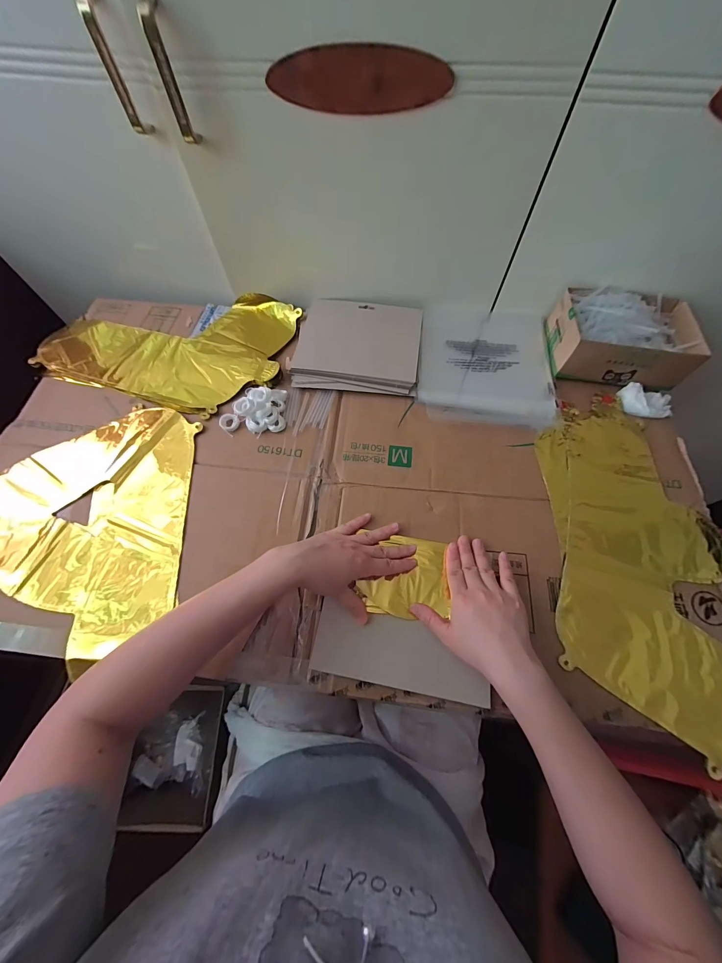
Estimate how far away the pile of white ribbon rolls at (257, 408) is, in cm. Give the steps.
Edge pixels: (218, 422), (286, 422)
Real span ≈ 9.9 cm
Span in pixels = 286 − 218 = 68 px
Focal length ≈ 330 px
Depth = focal length × real span ÷ span in pixels = 330 × 9.9 ÷ 68 = 48.0 cm
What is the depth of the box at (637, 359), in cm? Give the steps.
Edge pixels: (544, 332), (709, 349)
Real span ≈ 25.2 cm
Span in pixels = √((709 − 544)² + (349 − 332)²) = 166 px
Depth = focal length × real span ÷ span in pixels = 330 × 25.2 ÷ 166 = 50.1 cm
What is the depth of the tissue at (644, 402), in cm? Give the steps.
Edge pixels: (616, 395), (671, 409)
Real span ≈ 8.3 cm
Span in pixels = √((671 − 616)² + (409 − 395)²) = 57 px
Depth = focal length × real span ÷ span in pixels = 330 × 8.3 ÷ 57 = 48.1 cm
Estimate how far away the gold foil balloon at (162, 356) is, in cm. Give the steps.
Edge pixels: (31, 361), (299, 322)
Real span ≈ 45.5 cm
Span in pixels = √((299 − 31)² + (361 − 322)²) = 271 px
Depth = focal length × real span ÷ span in pixels = 330 × 45.5 ÷ 271 = 55.4 cm
